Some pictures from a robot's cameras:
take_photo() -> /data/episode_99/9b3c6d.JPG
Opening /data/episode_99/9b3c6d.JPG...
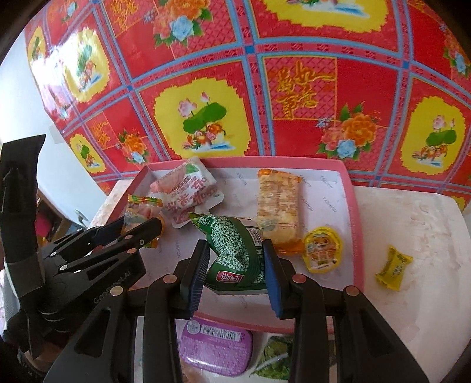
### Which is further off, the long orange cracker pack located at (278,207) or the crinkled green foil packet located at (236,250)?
the long orange cracker pack

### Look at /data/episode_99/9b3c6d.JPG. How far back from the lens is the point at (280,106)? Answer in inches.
about 6.0 inches

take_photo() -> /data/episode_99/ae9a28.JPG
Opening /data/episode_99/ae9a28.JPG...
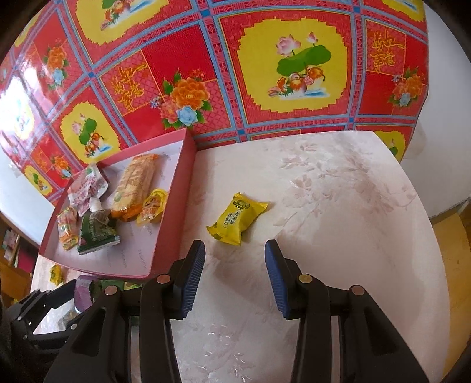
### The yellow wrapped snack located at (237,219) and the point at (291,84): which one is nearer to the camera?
the yellow wrapped snack located at (237,219)

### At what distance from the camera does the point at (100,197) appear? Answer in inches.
about 8.4 inches

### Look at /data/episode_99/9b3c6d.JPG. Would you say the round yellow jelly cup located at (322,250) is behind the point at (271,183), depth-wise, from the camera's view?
no

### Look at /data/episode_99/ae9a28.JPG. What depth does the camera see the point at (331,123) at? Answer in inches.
about 7.4 inches

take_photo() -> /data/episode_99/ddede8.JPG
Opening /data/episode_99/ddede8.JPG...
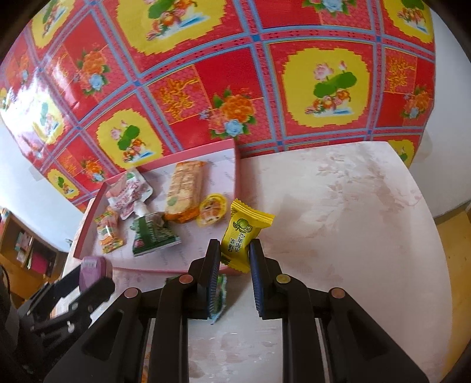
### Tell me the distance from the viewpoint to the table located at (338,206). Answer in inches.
about 6.5 inches

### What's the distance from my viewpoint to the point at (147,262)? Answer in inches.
about 7.5 inches

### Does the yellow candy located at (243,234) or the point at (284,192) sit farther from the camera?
the point at (284,192)

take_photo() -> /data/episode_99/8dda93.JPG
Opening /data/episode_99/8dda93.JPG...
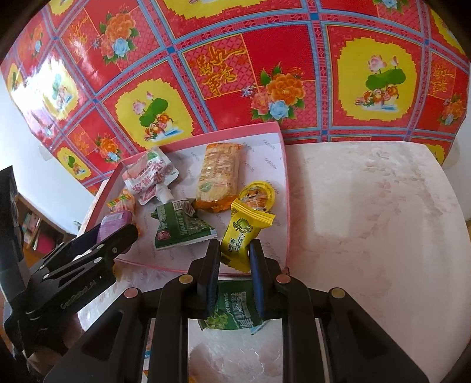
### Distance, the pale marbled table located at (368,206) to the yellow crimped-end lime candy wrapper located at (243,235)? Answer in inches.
about 4.9 inches

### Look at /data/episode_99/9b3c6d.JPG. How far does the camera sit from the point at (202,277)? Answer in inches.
about 3.7 inches

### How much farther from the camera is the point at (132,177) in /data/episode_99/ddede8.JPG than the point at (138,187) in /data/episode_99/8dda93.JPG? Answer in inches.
1.6 inches

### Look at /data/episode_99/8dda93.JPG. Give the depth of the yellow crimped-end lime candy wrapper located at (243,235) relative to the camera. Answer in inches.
about 4.4 inches

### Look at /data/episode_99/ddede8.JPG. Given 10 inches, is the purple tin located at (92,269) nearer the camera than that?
yes

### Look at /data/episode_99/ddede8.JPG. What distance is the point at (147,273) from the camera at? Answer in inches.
about 6.8 inches

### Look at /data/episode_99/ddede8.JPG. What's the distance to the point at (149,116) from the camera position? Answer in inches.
about 8.0 inches

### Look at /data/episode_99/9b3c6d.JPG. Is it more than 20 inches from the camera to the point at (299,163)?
no

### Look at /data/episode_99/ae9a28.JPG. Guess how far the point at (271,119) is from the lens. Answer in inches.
about 7.5 inches

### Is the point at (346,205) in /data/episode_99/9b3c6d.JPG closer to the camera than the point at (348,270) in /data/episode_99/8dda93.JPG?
no

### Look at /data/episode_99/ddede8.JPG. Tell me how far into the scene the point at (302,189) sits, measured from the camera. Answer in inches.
about 7.6 inches

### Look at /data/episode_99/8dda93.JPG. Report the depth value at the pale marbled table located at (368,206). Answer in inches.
about 5.4 inches

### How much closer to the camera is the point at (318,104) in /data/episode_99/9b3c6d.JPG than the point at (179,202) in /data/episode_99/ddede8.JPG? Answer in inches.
2.4 inches

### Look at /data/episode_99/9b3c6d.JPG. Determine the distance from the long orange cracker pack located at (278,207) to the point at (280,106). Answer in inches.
about 3.8 inches

